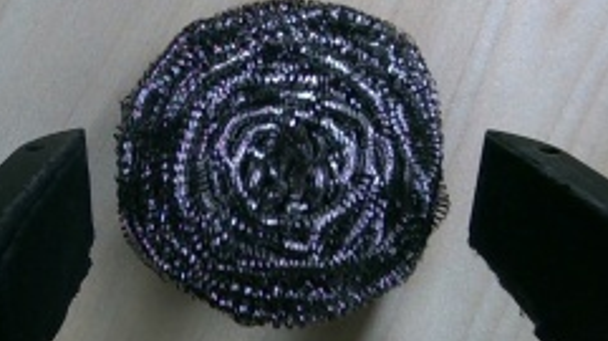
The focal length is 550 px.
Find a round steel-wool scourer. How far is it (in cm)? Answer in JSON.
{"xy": [281, 132], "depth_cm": 8.8}
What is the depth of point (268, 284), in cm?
8.8
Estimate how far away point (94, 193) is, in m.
0.125
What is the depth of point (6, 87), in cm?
12.6
